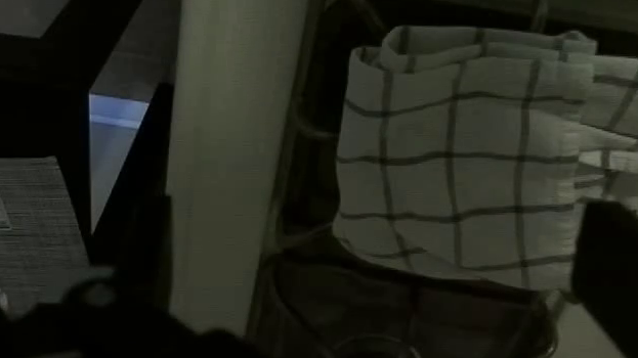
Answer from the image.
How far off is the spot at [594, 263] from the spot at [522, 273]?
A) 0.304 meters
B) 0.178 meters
A
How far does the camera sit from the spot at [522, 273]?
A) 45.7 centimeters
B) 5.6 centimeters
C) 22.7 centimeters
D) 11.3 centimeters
A
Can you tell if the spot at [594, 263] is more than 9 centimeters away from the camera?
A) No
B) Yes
B
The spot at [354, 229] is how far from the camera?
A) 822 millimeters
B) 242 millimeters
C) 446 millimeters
C
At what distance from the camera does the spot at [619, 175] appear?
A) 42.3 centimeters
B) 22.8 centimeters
A
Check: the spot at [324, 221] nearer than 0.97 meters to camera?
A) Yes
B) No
A
